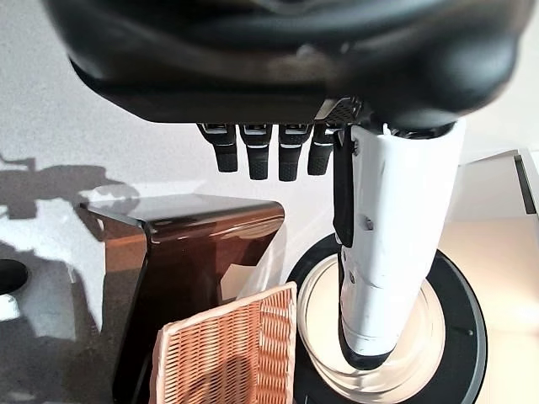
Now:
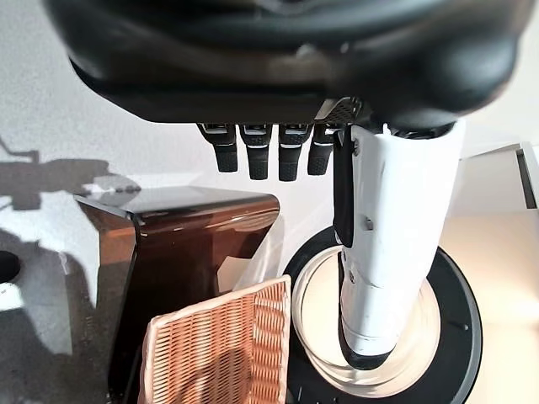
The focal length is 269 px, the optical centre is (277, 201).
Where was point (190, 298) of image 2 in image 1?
[195, 306]
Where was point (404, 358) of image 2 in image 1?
[410, 365]
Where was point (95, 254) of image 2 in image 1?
[101, 262]
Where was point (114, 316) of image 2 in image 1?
[119, 325]
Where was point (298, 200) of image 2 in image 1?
[301, 206]
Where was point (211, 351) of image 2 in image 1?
[219, 359]
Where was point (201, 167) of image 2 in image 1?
[205, 175]
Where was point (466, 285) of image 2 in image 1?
[469, 289]
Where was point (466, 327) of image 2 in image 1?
[470, 333]
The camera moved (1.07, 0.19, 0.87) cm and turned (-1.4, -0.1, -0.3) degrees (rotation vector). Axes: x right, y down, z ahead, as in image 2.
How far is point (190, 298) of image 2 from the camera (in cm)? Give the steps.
In image 1: (195, 306)
Lens distortion: small
Without the rotation = (195, 306) rotated by (1.4, 0.1, 0.3) degrees = (196, 298)
Disparity in x = 196 − 190 = 6 px, too small to triangulate
Estimated depth ≈ 54.0 cm
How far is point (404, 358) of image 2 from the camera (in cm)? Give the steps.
In image 1: (410, 365)
Lens distortion: small
Without the rotation = (410, 365) rotated by (1.4, 0.1, 0.3) degrees = (408, 357)
Disparity in x = 408 − 404 = 4 px, too small to triangulate
Estimated depth ≈ 46.2 cm
